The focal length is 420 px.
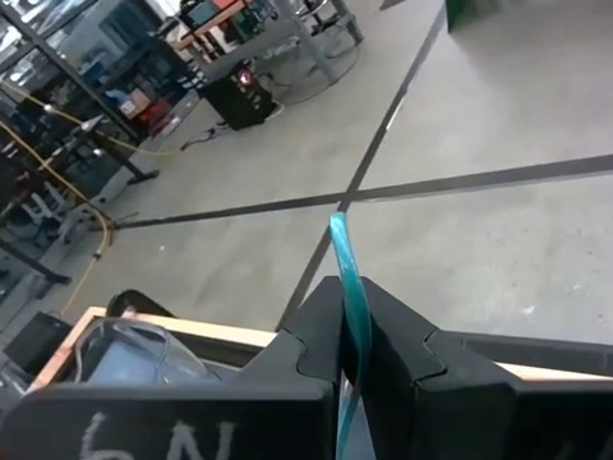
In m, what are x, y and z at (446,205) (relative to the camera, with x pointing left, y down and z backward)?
(-0.542, -0.097, -1.599)

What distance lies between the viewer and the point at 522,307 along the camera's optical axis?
1153 mm

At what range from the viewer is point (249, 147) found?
3.271 m

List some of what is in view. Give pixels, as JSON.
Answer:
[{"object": "teal-handled spoon", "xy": [346, 288]}]

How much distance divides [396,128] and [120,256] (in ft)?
8.045

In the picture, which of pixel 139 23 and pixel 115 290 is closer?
pixel 115 290

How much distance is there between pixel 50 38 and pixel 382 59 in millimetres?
3973

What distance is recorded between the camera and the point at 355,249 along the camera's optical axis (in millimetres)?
1749

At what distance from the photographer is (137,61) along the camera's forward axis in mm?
5331

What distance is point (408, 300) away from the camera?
140.9 centimetres

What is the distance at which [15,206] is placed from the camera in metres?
3.477

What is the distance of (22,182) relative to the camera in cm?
348.5

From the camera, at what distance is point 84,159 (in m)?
4.536

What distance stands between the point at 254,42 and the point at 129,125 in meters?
2.863

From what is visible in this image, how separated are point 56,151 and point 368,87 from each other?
289.4 cm

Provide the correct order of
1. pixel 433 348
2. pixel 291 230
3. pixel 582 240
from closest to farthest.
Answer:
1. pixel 433 348
2. pixel 582 240
3. pixel 291 230

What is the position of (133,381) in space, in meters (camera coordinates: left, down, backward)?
(0.211, 0.185, -0.510)

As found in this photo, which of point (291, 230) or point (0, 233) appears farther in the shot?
point (0, 233)
